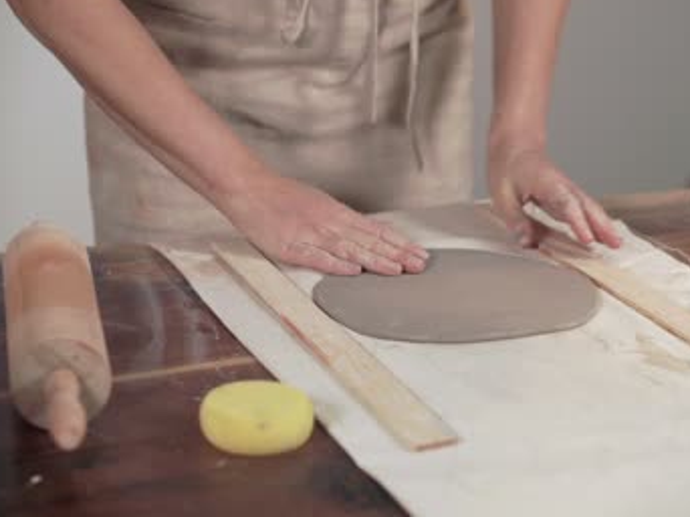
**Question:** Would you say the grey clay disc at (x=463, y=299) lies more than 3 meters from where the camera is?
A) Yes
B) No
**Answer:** B

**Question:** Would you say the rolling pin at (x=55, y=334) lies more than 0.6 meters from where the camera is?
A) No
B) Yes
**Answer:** B

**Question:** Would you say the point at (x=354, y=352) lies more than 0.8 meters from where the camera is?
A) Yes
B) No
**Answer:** A

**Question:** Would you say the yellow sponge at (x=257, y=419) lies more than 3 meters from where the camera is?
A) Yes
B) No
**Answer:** B

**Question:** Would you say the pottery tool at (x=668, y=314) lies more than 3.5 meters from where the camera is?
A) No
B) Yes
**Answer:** A

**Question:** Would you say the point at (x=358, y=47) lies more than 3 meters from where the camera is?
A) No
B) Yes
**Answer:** A

